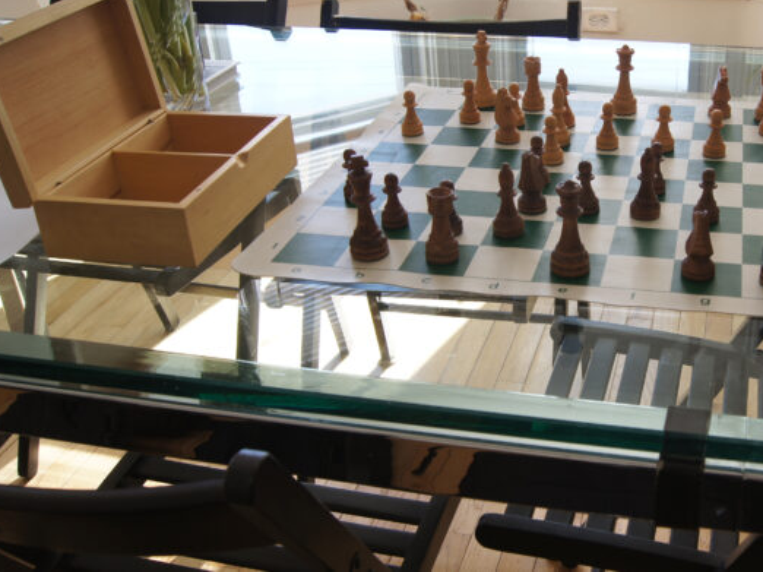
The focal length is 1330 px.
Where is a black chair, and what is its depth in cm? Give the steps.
Location: (456, 25)
Opposite edges: (322, 19), (579, 28)
Span in the image = √((579 − 322)² + (28 − 19)²) = 257 px
Real span ≈ 42.7 cm
Depth = focal length × real span ÷ span in the image = 1330 × 42.7 ÷ 257 = 221.0 cm
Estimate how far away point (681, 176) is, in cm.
154.9
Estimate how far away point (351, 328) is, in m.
1.280
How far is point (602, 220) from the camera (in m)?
1.442
